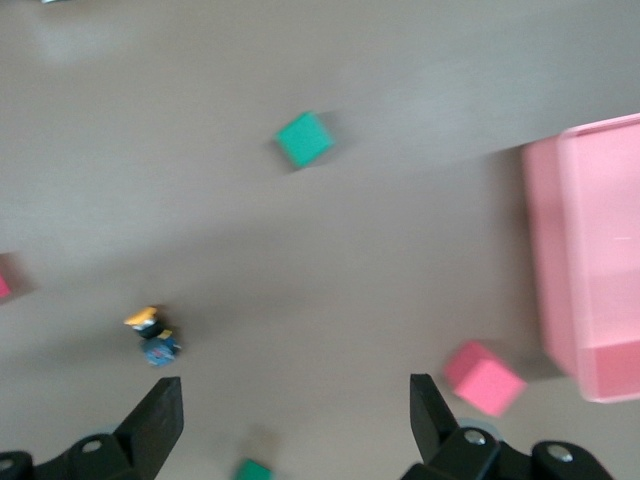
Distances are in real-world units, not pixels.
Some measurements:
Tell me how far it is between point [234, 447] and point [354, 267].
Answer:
13.2 inches
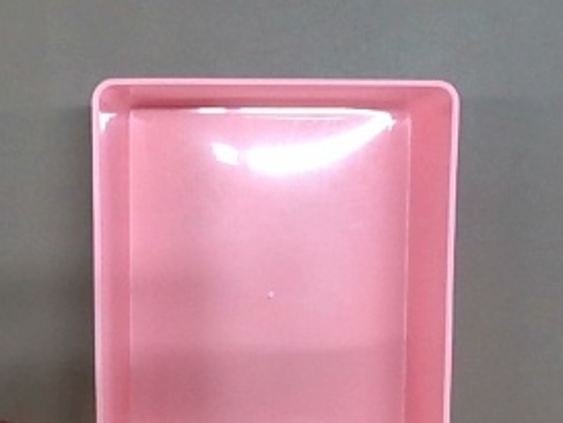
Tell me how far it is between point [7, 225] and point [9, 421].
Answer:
6.2 inches
